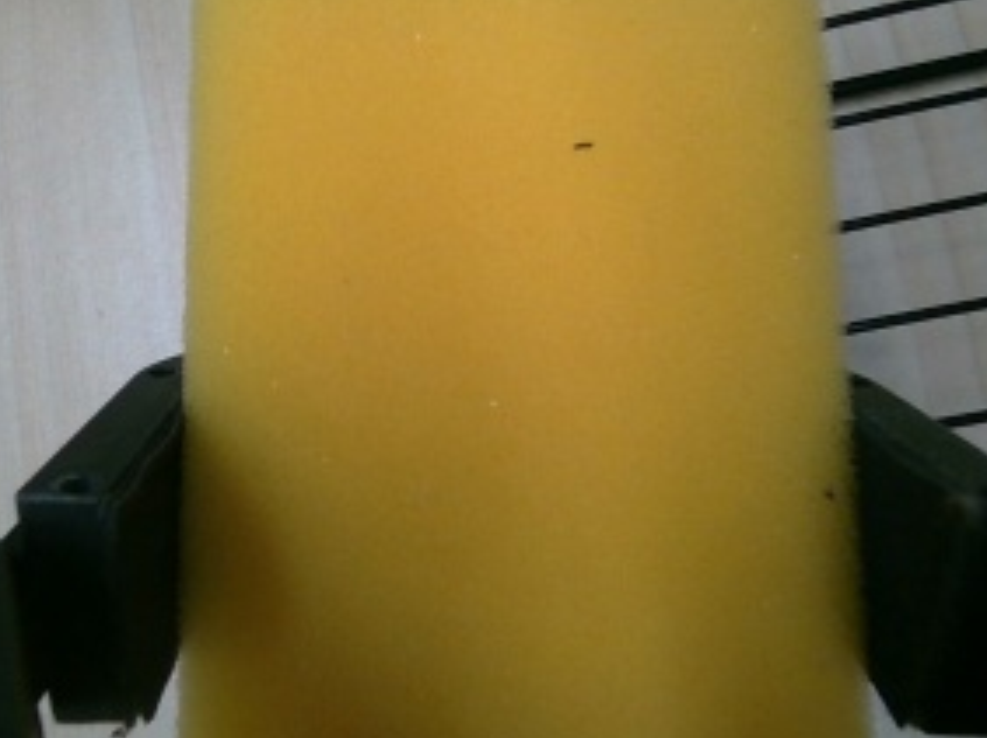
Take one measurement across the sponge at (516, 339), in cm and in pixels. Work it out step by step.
True size ≈ 6.9 cm
Opposite edges: (187, 339), (838, 339)
Apparent size = 838 - 187 = 651 px
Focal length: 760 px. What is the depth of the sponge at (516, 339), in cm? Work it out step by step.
Distance = focal length · true size / apparent size = 760 · 6.9 / 651 = 8.1 cm
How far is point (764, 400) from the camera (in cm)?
7.8
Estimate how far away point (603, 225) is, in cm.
7.8
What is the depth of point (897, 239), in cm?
15.8
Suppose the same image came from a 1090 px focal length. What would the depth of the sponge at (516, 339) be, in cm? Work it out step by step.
Distance = focal length · true size / apparent size = 1090 · 6.9 / 651 = 11.6 cm
